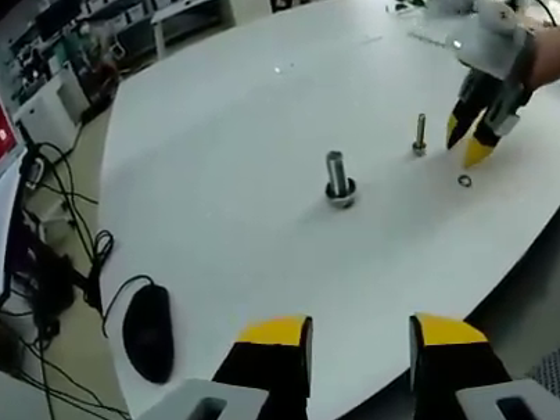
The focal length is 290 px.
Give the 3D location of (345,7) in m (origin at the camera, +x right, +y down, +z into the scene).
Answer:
(0.204, -0.759, 0.893)

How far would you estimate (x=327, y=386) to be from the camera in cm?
22.1

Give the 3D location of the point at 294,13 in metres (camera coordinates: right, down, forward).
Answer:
(0.012, -0.754, 0.956)

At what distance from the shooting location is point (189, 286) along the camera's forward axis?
12.80 inches

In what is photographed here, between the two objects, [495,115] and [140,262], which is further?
[140,262]

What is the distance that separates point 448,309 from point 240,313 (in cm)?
20.3

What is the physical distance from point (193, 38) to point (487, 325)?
4950 mm

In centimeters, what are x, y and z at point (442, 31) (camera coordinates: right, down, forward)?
(42.4, -50.1, 60.7)

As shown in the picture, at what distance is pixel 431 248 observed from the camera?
0.881 feet

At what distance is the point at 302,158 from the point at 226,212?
0.128 m

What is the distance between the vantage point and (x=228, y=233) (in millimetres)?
356

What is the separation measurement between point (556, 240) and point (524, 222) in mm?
49

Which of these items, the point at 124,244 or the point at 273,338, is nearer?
the point at 273,338

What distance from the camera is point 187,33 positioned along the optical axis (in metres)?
4.253

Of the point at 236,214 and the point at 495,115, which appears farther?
the point at 236,214

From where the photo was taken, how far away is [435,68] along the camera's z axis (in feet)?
1.572

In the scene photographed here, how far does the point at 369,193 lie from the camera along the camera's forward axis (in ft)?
1.097

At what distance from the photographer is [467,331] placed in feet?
0.247

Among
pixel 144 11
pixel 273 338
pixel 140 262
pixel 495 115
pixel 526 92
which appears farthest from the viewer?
pixel 144 11

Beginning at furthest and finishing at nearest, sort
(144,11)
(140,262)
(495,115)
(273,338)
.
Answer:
(144,11) > (140,262) > (495,115) > (273,338)

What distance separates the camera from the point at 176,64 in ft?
2.848

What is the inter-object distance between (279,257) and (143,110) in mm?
606

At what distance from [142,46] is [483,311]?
5.697 m
